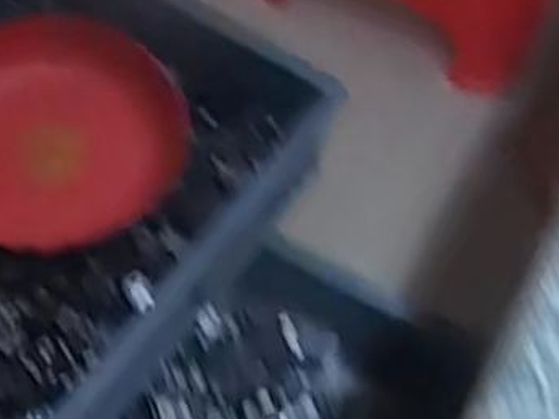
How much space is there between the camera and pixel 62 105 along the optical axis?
97.8 cm

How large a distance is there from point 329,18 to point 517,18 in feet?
0.842

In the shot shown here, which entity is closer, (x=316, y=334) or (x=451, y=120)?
(x=316, y=334)

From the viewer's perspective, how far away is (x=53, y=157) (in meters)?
0.953

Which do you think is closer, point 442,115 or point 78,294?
point 78,294

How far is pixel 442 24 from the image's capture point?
55.58 inches

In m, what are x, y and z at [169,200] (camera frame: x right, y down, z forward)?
(-0.100, -0.008, 0.926)

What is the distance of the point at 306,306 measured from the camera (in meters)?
1.052

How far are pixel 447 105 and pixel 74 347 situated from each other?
0.713 meters

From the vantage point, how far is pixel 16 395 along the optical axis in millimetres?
848

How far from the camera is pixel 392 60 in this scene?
4.711 ft

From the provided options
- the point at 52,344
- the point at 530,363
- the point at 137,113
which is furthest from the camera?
the point at 137,113

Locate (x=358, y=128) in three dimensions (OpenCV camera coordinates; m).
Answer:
(0.109, -0.114, 1.449)

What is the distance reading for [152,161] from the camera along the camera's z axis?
0.939m

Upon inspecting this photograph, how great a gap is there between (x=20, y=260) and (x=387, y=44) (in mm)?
703

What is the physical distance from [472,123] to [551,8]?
0.177 meters

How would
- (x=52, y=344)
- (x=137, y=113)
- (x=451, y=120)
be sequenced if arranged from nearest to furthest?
(x=52, y=344) → (x=137, y=113) → (x=451, y=120)

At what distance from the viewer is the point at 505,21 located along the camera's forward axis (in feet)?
4.495

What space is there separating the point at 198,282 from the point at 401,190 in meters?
0.644

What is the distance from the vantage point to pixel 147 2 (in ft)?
3.433

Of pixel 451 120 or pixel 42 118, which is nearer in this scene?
pixel 42 118

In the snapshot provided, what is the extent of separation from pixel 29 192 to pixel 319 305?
1.034ft

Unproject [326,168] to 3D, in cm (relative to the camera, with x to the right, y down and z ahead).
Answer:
(6.5, -5.8, 146.6)
